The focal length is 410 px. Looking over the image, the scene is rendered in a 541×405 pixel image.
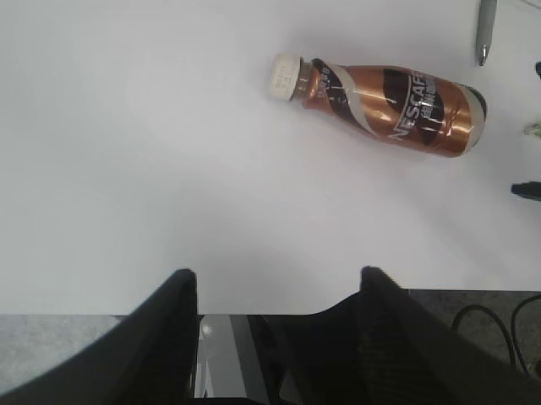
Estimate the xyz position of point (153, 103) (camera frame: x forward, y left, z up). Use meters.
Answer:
(0.320, 0.091, 0.066)

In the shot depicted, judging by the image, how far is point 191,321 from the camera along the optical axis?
0.109 meters

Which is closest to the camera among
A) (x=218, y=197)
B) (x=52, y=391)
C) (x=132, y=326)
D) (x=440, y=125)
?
(x=52, y=391)

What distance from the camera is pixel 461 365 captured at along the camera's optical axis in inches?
2.84

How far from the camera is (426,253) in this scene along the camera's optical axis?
1.229 ft

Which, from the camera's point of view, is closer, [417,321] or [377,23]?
[417,321]

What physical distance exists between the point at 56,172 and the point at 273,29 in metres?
0.199

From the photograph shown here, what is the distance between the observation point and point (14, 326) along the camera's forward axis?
1087 mm

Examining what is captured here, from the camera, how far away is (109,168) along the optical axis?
0.319 metres

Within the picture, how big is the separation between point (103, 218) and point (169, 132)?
8.3 centimetres

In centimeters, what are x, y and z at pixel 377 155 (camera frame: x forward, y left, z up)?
(35.7, -9.1, 2.8)

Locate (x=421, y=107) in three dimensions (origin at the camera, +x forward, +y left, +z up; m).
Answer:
(0.302, -0.108, 0.059)

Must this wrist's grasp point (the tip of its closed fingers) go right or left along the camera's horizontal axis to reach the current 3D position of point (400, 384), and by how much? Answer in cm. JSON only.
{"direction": "right", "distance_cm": 2.5}

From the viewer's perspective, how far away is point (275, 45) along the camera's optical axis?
1.091 ft

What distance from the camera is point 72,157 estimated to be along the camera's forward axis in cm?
31.4

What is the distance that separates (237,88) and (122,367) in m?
0.281

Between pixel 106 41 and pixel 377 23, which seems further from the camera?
pixel 377 23

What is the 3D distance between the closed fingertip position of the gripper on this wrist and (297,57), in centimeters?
22.3

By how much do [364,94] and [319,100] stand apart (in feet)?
0.107

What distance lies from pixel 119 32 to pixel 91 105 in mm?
58

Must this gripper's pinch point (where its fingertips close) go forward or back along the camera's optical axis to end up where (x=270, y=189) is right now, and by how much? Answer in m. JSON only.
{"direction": "forward", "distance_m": 0.222}

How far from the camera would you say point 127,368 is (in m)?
0.071

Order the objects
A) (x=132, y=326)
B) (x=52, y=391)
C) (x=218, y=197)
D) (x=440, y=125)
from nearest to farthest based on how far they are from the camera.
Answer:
1. (x=52, y=391)
2. (x=132, y=326)
3. (x=440, y=125)
4. (x=218, y=197)

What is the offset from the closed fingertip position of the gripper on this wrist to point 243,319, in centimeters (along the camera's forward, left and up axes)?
(52.3, 4.5, -17.0)

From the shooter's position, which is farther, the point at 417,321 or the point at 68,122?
the point at 68,122

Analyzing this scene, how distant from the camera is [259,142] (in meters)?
0.337

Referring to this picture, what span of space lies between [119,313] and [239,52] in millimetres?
227
